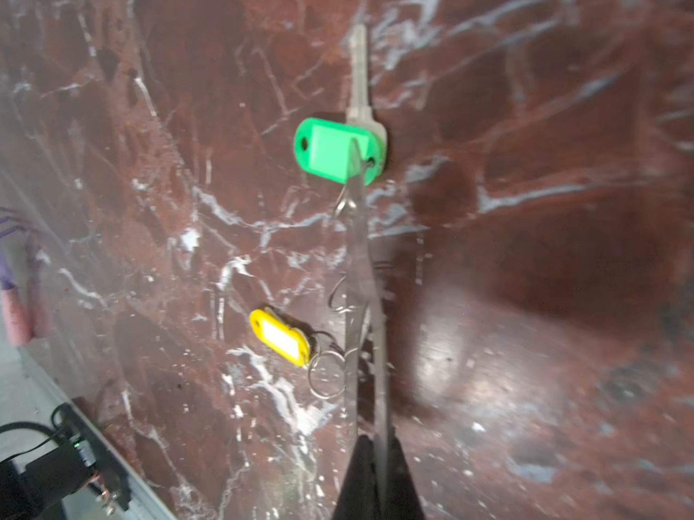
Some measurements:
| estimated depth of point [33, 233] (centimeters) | 43.5 |
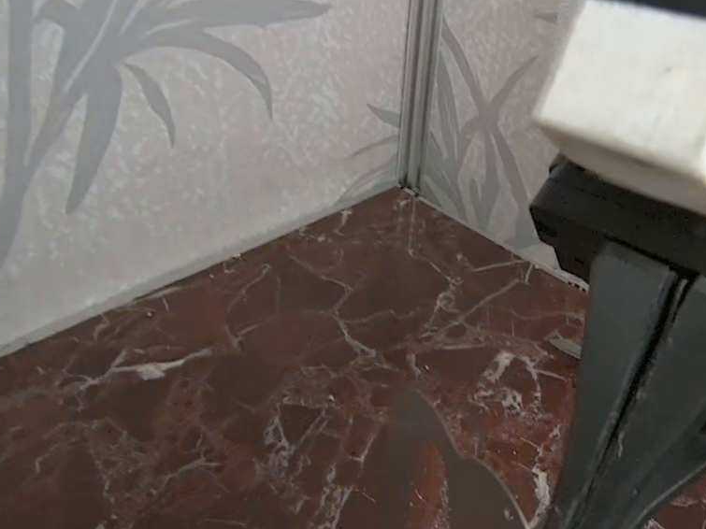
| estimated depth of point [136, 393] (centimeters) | 63.4 |
